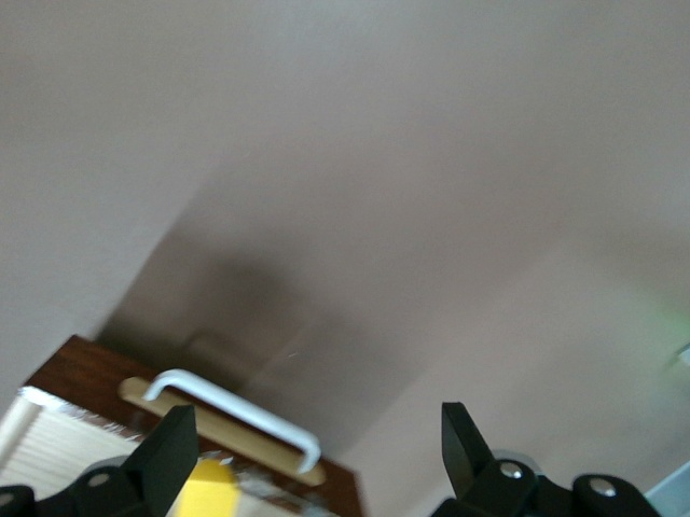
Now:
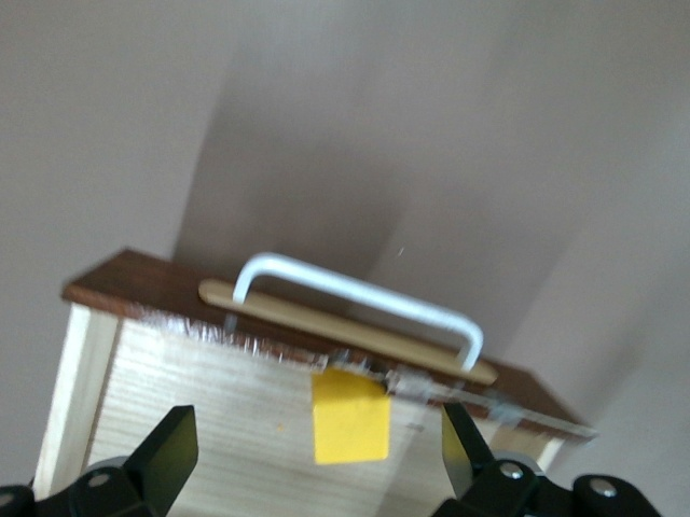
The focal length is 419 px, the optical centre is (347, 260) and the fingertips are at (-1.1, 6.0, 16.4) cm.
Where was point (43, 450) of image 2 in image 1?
out of view
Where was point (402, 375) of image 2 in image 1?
[251, 476]
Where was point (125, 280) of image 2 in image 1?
[67, 373]
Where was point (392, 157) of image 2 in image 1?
[300, 288]
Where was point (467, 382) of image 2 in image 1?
[297, 484]
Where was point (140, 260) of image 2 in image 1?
[82, 349]
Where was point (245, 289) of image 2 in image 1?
[154, 395]
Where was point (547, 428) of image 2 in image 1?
out of view
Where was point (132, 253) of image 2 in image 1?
[77, 339]
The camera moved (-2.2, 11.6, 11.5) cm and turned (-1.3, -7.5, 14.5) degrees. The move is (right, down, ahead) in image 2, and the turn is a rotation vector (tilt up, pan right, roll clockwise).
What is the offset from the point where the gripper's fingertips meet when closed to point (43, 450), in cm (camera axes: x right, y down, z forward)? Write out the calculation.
In image 1: out of view, so can't triangulate
Depth by eye ~ 24.5 cm
Right of the camera ~ -18.0 cm
Down from the camera ~ 11.3 cm
Offset = (right, down, depth) - fingertips = (-18.0, 11.3, 24.5) - (-1.1, 6.0, 16.4) = (-16.9, 5.3, 8.1) cm
Between the fingers? no
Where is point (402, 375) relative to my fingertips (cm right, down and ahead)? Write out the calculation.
In image 1: (251, 476)
Lens distortion: small
Without the rotation = (251, 476) rotated by (1.3, 7.5, -14.5) degrees = (362, 471)
Disparity in y = 471 - 375 = 96 px
Pixels from centre = 471 - 260 = 211 px
Depth = (focal length * move down - pixels from centre * move ahead) / disparity = (419 * 11.6 - 211 * 11.5) / 96 = (4860.4 - 2426.5) / 96 = 2433.9 / 96 = 25.4 cm
Right of the camera = (x - centre x) * depth / focal length = (402 - 347) * 25.4 / 419 = 3.3 cm
Down from the camera = (y - centre y) * depth / focal length = (375 - 260) * 25.4 / 419 = 7.0 cm
Offset = (right, down, depth) - fingertips = (3.3, 7.0, 25.4) - (-1.1, 6.0, 16.4) = (4.4, 1.0, 9.0) cm
Between the fingers? no
